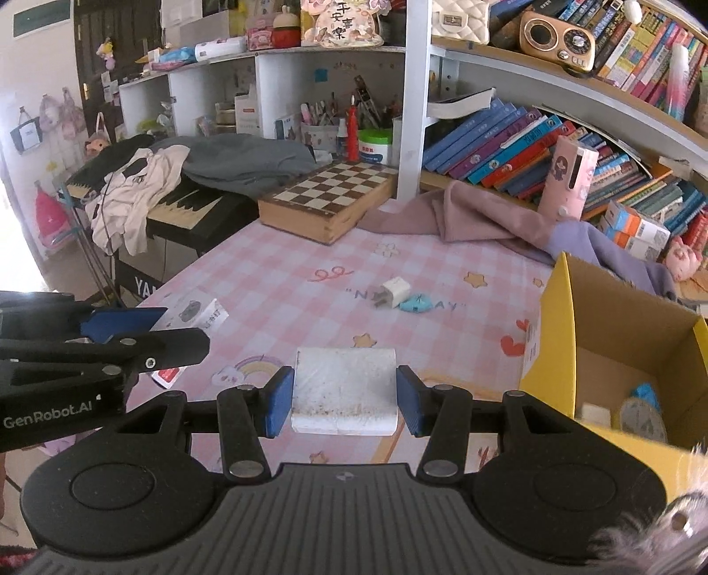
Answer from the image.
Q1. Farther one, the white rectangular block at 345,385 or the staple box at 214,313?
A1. The staple box.

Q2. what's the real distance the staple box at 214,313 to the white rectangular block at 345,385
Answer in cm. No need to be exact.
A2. 8cm.

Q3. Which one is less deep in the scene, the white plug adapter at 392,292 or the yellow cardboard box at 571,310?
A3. The yellow cardboard box.

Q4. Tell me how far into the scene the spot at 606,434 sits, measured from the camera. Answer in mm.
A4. 147mm.

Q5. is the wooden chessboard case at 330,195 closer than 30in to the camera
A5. Yes.

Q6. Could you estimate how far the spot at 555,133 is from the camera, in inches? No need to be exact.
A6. 19in.

